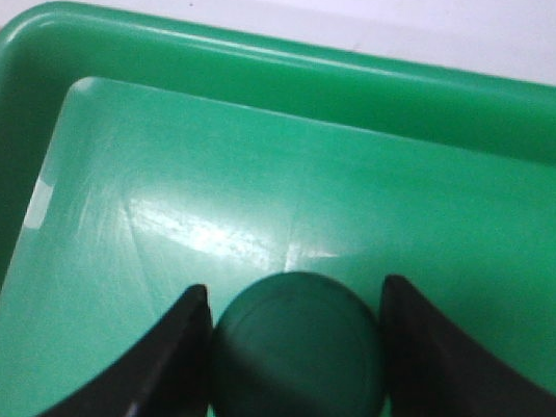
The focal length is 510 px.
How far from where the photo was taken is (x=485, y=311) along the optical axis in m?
0.171

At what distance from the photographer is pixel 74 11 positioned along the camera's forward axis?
0.176 metres

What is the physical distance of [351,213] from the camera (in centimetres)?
18.1

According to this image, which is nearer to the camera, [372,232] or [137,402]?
[137,402]

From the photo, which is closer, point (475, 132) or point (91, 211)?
point (475, 132)

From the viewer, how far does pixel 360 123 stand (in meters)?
0.182

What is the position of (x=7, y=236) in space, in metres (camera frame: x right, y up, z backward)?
(-0.099, -0.010, -0.194)

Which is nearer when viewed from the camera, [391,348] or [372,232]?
[391,348]

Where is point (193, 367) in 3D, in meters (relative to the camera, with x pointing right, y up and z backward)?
(-0.016, -0.030, -0.100)

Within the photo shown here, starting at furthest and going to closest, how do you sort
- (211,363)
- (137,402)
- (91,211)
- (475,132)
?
(91,211), (475,132), (211,363), (137,402)

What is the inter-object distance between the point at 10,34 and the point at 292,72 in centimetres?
10.0

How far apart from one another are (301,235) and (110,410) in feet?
0.382

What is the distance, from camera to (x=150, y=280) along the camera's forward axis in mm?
187

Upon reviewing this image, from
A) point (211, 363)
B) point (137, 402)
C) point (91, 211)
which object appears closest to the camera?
point (137, 402)

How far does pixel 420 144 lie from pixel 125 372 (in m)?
0.133

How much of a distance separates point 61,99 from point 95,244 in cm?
5.9

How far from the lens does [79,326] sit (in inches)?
7.40

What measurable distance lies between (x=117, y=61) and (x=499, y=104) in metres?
0.135

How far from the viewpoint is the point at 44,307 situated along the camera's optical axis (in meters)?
0.191

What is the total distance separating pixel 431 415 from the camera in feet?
0.276

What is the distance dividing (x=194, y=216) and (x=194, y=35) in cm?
6.4

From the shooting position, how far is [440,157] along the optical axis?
0.179 meters

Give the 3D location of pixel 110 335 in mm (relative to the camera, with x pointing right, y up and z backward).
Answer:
(-59, -44, -186)
